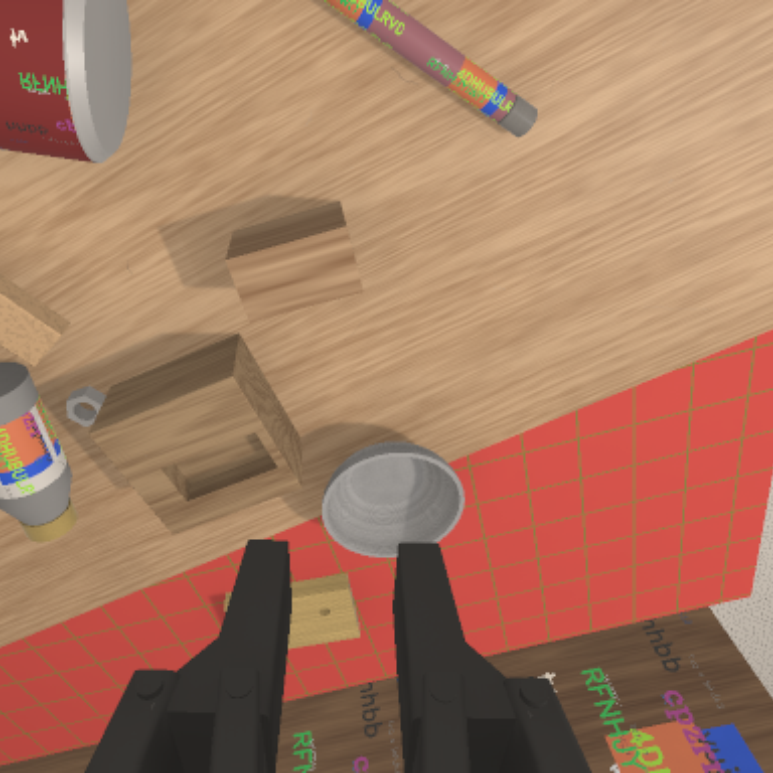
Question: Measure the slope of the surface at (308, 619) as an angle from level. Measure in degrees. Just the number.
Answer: 1

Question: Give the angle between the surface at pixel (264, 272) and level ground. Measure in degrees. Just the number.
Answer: 0

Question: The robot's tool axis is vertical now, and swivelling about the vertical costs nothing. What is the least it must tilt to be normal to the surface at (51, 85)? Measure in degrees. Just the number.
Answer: 11

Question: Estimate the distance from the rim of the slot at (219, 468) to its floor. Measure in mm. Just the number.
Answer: 14

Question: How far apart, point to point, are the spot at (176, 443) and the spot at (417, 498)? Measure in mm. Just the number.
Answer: 168

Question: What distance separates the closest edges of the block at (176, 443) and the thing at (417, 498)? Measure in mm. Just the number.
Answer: 20

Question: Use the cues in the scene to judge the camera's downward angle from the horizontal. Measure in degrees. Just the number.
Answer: 56

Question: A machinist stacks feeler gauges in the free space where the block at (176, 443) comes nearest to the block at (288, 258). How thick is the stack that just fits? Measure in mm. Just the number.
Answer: 28

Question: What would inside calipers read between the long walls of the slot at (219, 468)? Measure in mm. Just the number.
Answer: 27

